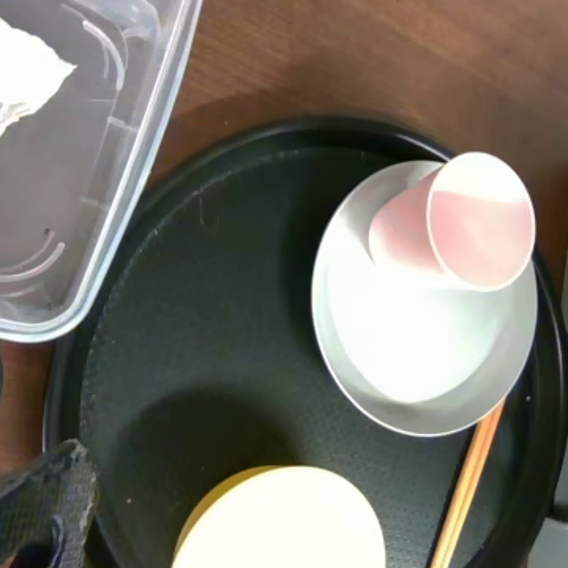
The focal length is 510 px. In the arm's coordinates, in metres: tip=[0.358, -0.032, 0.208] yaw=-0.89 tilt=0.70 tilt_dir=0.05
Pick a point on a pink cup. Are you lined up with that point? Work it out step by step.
Pink cup: pixel (452, 231)
Going straight down, the gripper lands at: (174, 374)
Offset right in the picture ≈ 0.135 m
Offset up in the picture ≈ 0.082 m
Picture right, in the arm's axes = (cos(yaw), sin(yaw)) = (cos(-0.89), sin(-0.89)) = (0.629, -0.777)
Picture up, in the arm's axes = (-sin(yaw), cos(yaw)) = (0.777, 0.629)
Move = offset right × picture right + offset up × picture up = 0.135 × (0.629, -0.777) + 0.082 × (0.777, 0.629) = (0.149, -0.053) m
Target = tip + move = (0.358, -0.032) + (0.149, -0.053) = (0.507, -0.085) m
Length of the move = √(0.149² + (-0.053)²) = 0.158 m
Lined up (within 0.02 m)? 0.158 ≥ 0.02, so no
